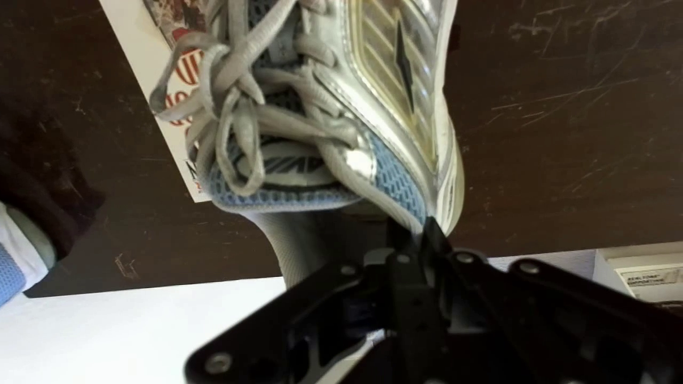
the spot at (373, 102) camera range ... 13 centimeters
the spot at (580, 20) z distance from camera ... 25 centimeters
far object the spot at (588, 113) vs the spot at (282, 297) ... The spot at (588, 113)
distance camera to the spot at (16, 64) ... 32 centimeters
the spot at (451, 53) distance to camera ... 27 centimeters
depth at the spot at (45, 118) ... 34 centimeters
